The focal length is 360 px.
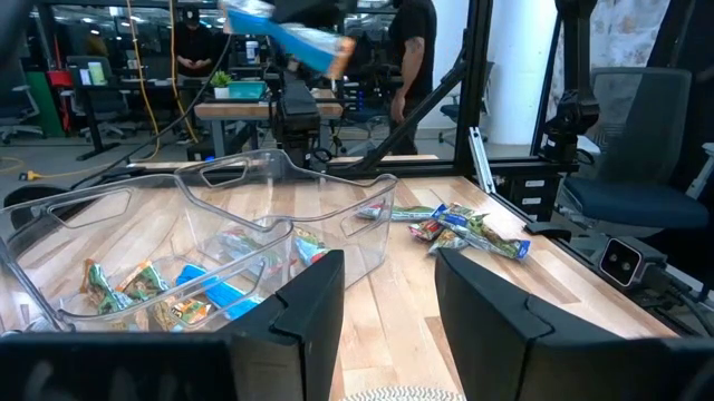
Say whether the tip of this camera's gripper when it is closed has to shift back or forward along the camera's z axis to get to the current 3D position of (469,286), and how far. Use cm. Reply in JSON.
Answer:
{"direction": "back", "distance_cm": 3.0}

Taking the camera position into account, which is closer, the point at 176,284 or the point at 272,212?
the point at 176,284

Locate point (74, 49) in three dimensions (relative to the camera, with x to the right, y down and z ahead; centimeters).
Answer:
(-296.5, -160.4, 370.5)

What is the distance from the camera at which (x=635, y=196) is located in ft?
5.438

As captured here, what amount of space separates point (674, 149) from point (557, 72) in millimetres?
1435

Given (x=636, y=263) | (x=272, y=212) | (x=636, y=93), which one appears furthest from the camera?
(x=636, y=93)

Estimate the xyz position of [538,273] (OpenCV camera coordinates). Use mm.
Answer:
(218, 85, 439)

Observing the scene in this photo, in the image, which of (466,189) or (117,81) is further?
(117,81)

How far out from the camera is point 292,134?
703 millimetres

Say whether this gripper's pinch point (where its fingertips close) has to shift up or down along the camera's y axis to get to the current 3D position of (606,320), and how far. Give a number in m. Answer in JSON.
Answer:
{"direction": "down", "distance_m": 0.098}

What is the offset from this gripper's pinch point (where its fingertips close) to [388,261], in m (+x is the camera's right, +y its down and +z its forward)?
(0.027, 0.054, 0.352)

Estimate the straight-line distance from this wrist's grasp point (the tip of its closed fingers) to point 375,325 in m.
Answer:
0.261

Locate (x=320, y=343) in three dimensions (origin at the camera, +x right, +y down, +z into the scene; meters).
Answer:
(-0.008, 0.028, 0.073)

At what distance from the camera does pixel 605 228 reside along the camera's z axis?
168.6 centimetres

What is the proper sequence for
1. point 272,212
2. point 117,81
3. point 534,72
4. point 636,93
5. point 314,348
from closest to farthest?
point 314,348, point 272,212, point 636,93, point 534,72, point 117,81

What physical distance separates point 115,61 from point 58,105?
0.958 metres

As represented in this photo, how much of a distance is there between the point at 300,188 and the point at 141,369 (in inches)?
26.93

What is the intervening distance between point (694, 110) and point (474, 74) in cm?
179.9

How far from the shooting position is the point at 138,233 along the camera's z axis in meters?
0.529

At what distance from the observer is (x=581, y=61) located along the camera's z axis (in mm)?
744

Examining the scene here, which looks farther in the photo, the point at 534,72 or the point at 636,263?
the point at 534,72

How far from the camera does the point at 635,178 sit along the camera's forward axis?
182.4cm

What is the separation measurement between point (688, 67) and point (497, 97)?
1908 millimetres

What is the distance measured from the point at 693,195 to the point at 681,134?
12.25 inches

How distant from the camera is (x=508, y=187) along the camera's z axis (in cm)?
82.0

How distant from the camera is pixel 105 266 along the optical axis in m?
0.442

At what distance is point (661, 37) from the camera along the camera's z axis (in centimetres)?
194.4
